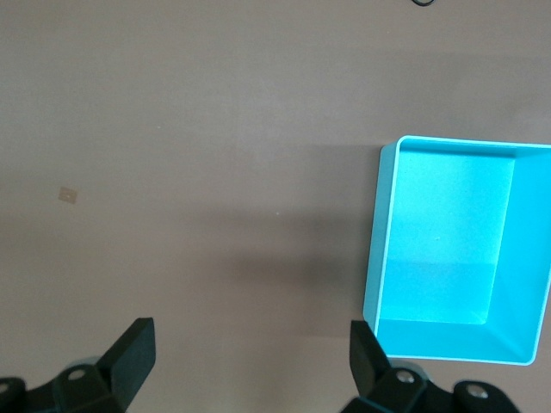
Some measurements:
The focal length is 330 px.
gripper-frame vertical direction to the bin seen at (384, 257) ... down
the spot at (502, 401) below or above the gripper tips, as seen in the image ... below
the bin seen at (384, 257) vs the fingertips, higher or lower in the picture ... higher
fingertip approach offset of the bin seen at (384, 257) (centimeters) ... 30.5
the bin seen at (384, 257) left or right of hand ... right
